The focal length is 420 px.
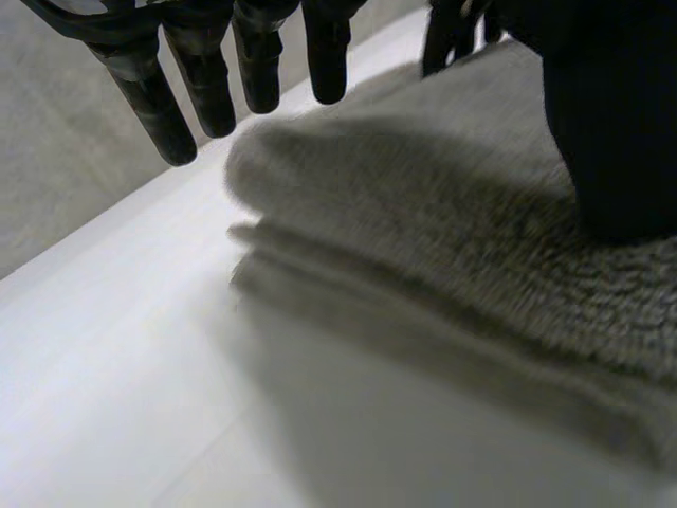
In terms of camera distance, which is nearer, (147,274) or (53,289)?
(147,274)

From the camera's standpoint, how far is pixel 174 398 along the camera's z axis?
0.17 meters

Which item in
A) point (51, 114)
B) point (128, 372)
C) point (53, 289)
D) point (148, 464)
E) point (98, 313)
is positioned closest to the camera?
point (148, 464)

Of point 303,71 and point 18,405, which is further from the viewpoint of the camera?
point 303,71

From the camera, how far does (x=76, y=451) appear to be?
17.1cm

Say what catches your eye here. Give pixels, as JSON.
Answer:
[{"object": "towel", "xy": [445, 243]}]

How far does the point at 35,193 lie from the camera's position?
53.9 centimetres

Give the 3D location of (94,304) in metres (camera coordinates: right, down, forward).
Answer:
(-0.175, 0.033, 0.294)

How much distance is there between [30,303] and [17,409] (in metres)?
0.19

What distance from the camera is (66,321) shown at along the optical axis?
293 mm

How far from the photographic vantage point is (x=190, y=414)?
0.16 m

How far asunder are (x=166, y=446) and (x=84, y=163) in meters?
0.54

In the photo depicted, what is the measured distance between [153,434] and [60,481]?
42mm

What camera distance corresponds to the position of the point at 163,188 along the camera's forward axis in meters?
0.52

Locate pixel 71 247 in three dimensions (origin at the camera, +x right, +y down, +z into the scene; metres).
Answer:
(-0.319, -0.012, 0.490)

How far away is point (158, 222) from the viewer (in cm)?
39.2

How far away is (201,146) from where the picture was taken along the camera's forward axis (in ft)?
2.12
